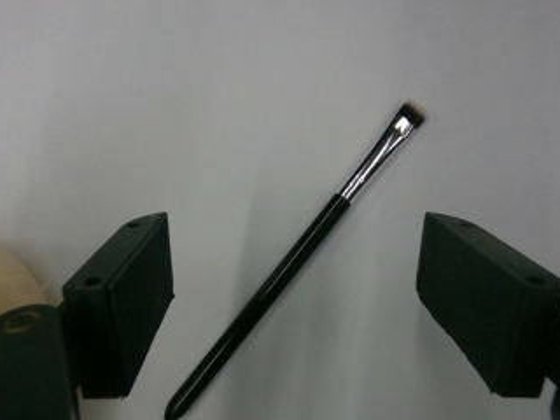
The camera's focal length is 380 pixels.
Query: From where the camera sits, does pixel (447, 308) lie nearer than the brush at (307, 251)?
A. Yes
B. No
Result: A
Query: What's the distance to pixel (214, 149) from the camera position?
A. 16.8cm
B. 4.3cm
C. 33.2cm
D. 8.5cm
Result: A
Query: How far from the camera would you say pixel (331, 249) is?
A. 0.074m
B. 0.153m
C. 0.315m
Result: B
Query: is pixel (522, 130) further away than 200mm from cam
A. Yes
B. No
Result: B
